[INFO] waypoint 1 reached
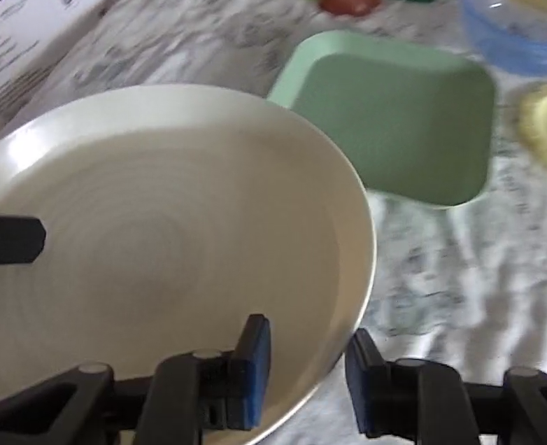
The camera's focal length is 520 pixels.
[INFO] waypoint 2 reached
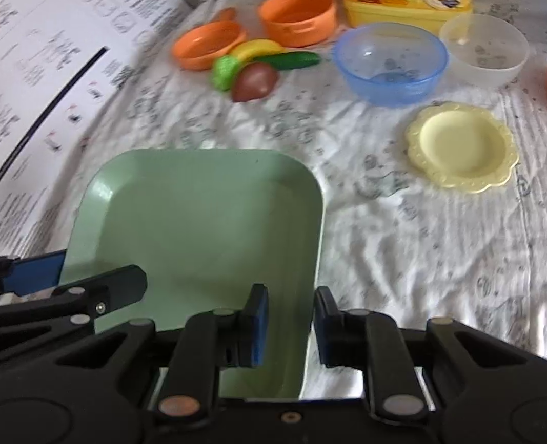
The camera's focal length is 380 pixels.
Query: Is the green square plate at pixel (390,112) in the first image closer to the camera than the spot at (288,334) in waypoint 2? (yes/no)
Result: No.
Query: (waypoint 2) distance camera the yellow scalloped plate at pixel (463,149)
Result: Approx. 288 millimetres.
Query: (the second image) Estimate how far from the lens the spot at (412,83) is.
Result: Approx. 280 millimetres.
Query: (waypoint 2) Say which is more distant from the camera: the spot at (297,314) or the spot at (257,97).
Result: The spot at (257,97).
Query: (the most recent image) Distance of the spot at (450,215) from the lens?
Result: Approx. 263 millimetres.
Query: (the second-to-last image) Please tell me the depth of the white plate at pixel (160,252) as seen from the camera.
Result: Approx. 189 millimetres.
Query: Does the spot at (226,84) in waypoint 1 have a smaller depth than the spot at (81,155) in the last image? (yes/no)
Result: Yes.
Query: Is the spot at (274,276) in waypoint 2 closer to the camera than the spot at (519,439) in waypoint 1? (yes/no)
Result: No.
